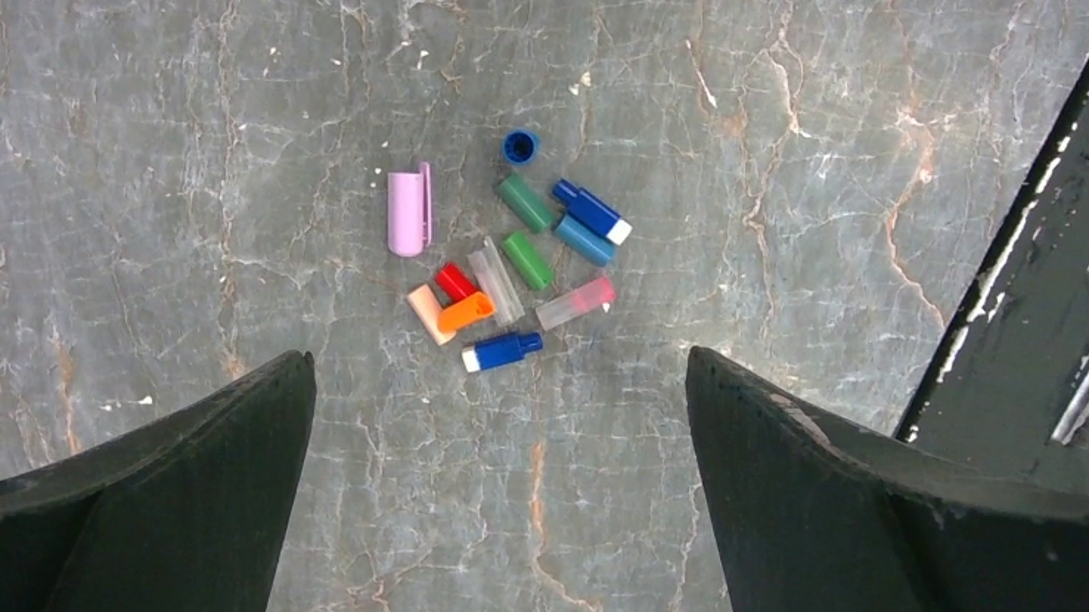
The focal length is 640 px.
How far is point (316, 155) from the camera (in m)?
0.318
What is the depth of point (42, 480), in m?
0.078
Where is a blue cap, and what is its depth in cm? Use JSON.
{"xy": [571, 232], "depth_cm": 30.5}
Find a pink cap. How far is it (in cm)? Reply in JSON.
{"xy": [406, 183], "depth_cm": 29.6}
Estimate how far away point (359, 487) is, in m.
0.350
